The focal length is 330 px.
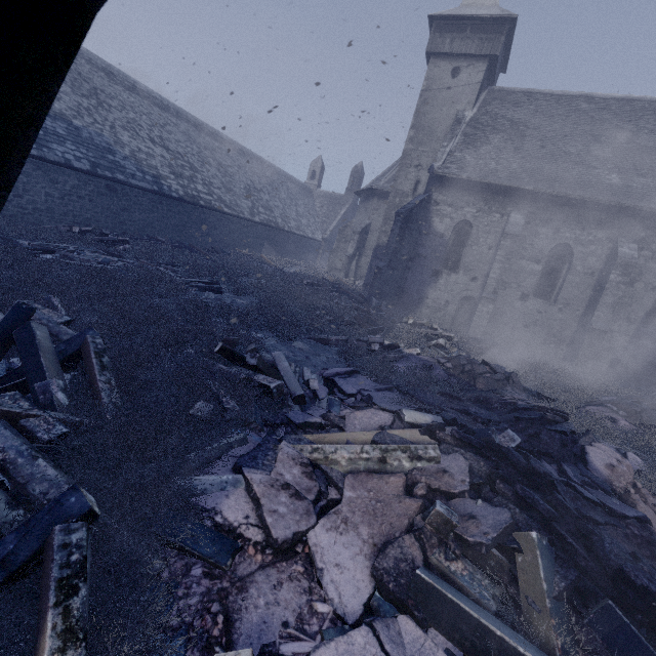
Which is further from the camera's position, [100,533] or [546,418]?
[546,418]

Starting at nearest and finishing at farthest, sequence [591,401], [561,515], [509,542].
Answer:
[509,542], [561,515], [591,401]

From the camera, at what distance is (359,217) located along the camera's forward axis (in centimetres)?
2648

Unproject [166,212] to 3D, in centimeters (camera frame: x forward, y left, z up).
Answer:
(1800, 886, 633)

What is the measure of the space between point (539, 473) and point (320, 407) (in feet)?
9.27

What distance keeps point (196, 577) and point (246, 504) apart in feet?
2.08

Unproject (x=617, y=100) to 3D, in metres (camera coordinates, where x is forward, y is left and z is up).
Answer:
(16.31, -14.40, 11.29)

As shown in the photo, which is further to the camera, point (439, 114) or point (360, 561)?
point (439, 114)

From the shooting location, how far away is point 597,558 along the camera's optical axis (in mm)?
2580

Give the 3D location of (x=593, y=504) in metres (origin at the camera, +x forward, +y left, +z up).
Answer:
(3.61, -2.93, -1.95)

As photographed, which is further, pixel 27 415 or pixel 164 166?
pixel 164 166

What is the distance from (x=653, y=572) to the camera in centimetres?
250

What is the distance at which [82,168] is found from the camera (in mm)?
13633

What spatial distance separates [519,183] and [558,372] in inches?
350

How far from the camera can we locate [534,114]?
55.5 ft

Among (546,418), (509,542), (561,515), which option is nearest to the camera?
(509,542)

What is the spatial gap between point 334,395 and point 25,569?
4129 millimetres

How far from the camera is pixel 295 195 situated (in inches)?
1411

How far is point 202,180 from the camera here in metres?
21.2

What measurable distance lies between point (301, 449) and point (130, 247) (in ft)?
40.9

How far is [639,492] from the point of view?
435 cm

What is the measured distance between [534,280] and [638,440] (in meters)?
10.3

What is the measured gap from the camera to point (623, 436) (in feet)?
22.1
